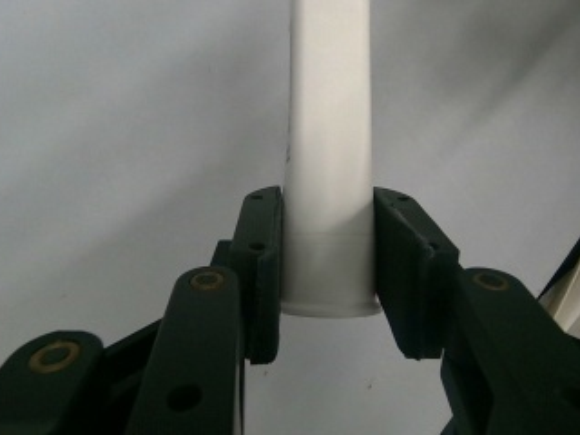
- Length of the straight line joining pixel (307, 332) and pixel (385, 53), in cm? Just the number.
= 12.0
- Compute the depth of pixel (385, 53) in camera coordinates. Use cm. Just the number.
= 16.6
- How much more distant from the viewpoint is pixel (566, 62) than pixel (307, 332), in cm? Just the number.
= 5.1
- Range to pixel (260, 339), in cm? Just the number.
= 7.8
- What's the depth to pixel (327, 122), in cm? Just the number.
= 9.7
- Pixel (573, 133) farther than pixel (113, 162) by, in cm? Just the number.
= 6.5
